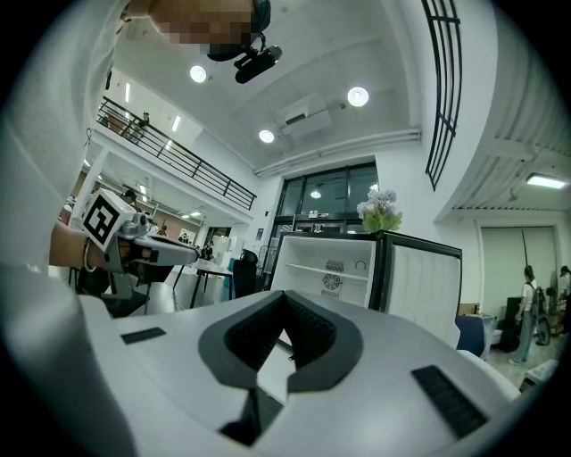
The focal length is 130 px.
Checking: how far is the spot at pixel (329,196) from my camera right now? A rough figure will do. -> The camera is 408 cm from the spot at pixel (329,196).
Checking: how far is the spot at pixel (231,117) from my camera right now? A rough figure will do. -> The camera is 381 cm from the spot at pixel (231,117).
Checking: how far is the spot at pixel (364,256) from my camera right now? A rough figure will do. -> The camera is 55 cm from the spot at pixel (364,256).
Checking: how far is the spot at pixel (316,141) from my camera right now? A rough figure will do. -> The camera is 430 cm from the spot at pixel (316,141).
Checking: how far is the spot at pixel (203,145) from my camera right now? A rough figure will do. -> The camera is 397 cm from the spot at pixel (203,145).
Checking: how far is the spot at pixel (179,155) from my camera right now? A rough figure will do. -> The camera is 345 cm from the spot at pixel (179,155).
